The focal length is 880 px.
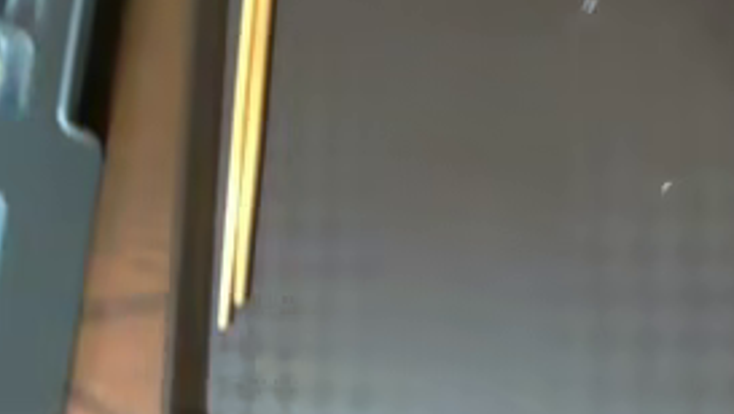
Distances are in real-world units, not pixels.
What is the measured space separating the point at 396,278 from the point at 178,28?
0.543 ft

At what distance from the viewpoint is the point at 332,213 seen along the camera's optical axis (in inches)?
15.34

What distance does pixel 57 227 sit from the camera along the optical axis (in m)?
0.41

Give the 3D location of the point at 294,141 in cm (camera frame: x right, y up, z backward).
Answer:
(-3.3, 3.0, -39.9)

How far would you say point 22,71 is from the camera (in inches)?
14.90

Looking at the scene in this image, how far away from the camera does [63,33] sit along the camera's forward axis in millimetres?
399

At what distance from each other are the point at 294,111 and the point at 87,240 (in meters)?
0.12

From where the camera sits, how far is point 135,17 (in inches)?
17.10

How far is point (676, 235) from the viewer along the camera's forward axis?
0.34 m

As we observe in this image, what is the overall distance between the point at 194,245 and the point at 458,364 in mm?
134

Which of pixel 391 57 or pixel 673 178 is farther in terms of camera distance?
pixel 391 57

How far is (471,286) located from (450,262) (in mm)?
14

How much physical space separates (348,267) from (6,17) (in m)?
0.18

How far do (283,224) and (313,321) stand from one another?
4.6 centimetres

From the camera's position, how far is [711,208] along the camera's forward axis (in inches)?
13.33

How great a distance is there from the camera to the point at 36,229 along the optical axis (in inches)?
15.49

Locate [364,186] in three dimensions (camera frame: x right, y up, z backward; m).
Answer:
(-0.001, 0.009, -0.386)

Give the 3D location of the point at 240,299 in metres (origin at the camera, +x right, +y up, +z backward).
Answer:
(-0.057, -0.042, -0.397)

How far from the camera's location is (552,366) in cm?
35.2
